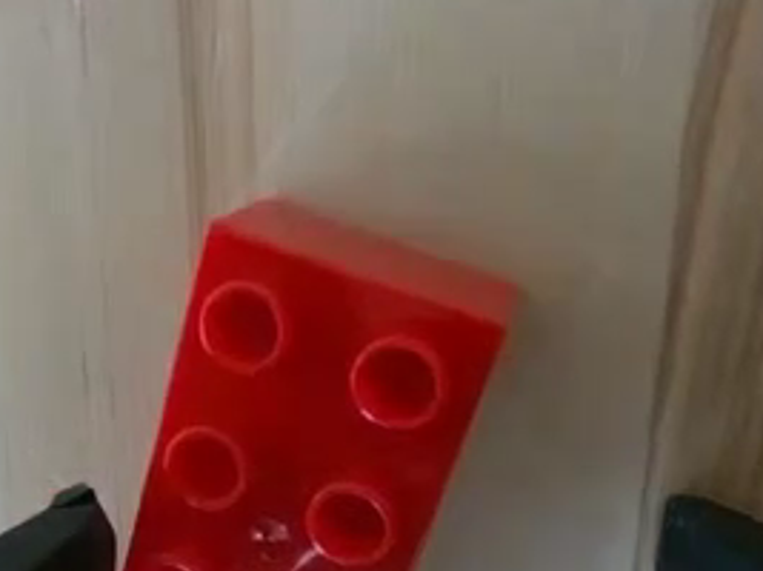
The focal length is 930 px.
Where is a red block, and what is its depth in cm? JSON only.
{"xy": [341, 338], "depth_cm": 9.2}
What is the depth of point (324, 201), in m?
0.108
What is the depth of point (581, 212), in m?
0.101
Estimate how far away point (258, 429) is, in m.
0.096
